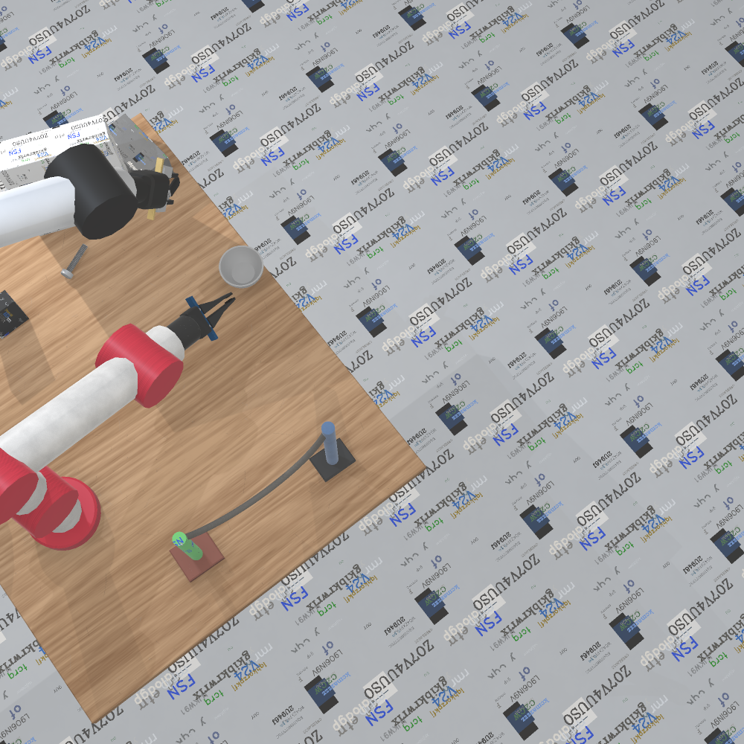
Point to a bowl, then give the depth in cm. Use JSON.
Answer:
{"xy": [241, 266], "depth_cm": 202.9}

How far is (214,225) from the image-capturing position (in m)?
2.059

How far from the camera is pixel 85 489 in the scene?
6.123 feet

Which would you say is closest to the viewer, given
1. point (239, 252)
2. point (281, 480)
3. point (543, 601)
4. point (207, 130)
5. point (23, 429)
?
point (23, 429)

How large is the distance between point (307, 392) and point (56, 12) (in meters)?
1.967

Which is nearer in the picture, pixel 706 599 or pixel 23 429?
pixel 23 429

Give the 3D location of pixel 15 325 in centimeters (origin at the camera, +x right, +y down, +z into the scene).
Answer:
(-66.8, -8.7, 198.3)

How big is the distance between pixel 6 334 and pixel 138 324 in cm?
24.7

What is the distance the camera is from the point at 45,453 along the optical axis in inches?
61.26

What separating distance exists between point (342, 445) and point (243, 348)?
267mm

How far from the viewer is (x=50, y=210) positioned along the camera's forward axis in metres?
1.497

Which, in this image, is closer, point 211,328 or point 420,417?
point 211,328

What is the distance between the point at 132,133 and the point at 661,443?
1651 mm

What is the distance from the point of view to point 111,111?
3.187 m

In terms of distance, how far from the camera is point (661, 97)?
3211 mm

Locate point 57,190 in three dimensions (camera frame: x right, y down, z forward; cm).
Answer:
(-44.7, -25.7, 150.2)

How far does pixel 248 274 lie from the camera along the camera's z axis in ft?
6.643

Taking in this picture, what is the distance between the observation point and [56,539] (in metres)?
1.840
